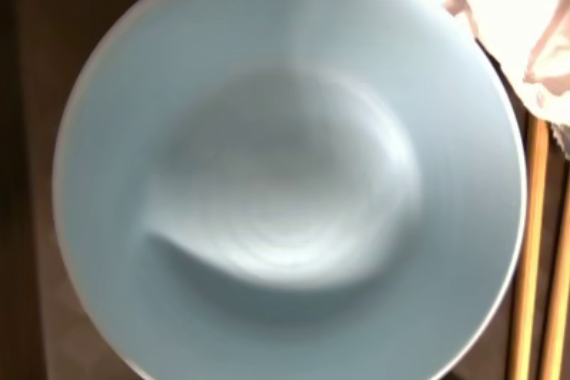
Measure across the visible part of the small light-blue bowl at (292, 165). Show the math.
Actual span ≈ 11.9 cm
Edge pixels: (55, 211), (523, 211)
Apparent span = 523 − 55 = 468 px
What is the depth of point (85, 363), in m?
0.154
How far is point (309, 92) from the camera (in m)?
0.158
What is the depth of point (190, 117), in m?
0.152
